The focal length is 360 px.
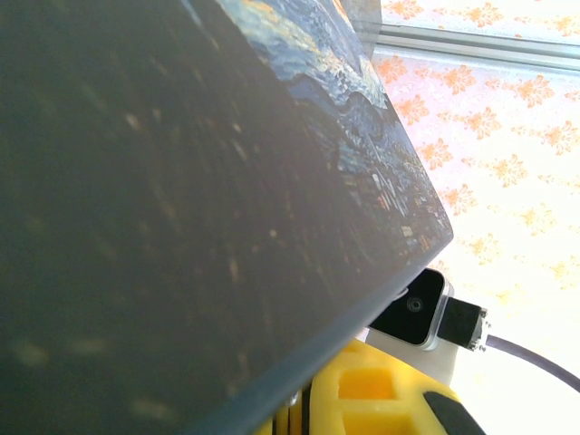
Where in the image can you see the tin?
(181,181)

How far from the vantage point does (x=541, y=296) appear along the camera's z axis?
57.8 cm

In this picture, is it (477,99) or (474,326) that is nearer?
(474,326)

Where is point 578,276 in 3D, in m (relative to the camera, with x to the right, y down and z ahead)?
(0.469, 0.094, 0.565)

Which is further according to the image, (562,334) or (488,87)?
(488,87)

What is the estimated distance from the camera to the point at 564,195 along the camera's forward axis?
58.1cm

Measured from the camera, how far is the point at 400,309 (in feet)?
0.64

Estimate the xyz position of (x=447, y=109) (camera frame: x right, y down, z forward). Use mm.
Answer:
(297, -200, 650)

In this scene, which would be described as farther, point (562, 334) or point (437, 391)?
point (562, 334)

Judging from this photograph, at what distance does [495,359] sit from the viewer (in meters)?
0.59

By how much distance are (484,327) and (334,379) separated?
0.16 metres

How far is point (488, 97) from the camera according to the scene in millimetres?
630

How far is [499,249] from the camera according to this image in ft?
1.98

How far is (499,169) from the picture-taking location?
24.19 inches

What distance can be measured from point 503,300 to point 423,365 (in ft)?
1.65

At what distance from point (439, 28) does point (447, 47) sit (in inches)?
1.40

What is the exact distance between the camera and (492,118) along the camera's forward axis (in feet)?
2.05

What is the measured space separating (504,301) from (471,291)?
2.02 inches
